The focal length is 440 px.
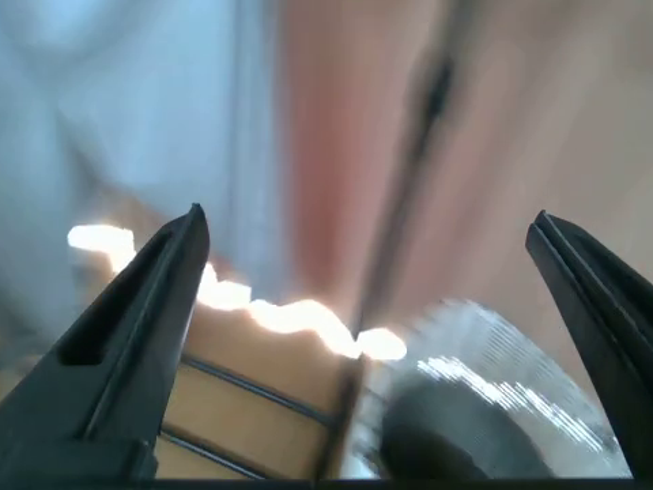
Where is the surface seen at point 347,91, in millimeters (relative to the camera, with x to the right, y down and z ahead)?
(34, -237, 685)

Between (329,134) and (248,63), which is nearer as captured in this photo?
(248,63)

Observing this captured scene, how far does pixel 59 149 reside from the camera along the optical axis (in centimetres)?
48.8

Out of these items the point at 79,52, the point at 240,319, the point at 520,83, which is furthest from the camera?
the point at 240,319

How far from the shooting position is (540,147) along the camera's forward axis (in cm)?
62.9

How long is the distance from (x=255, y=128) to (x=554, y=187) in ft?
1.474

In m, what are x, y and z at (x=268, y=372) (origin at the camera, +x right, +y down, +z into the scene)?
(-0.124, 0.278, 0.966)

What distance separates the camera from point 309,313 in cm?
107.3

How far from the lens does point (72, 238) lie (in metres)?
0.556

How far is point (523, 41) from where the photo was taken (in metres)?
0.556

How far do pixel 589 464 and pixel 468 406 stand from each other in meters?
0.176

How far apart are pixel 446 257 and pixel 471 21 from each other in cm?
40.5

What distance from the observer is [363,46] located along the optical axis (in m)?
0.635

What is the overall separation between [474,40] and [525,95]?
0.104 metres

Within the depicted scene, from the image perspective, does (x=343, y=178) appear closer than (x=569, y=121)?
No

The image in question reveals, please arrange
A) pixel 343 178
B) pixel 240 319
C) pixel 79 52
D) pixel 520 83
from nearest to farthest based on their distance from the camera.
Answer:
pixel 79 52 < pixel 520 83 < pixel 343 178 < pixel 240 319

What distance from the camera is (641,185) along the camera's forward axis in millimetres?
605

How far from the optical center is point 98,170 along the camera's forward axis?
52.7 cm

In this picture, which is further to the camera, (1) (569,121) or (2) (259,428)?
(2) (259,428)

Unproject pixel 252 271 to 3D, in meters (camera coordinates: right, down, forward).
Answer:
(-0.124, 0.046, 0.755)

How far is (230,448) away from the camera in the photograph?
849mm

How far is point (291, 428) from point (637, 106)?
31.29 inches

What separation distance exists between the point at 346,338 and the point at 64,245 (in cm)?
64.6
